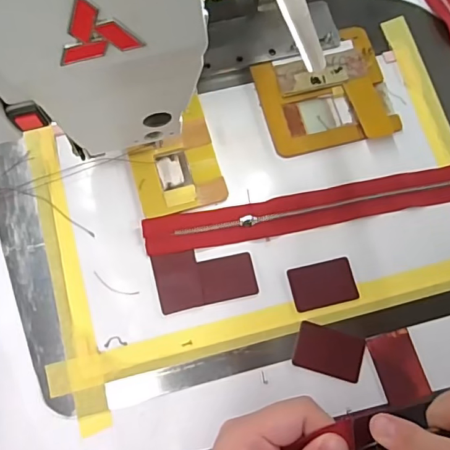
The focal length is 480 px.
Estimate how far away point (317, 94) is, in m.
0.421
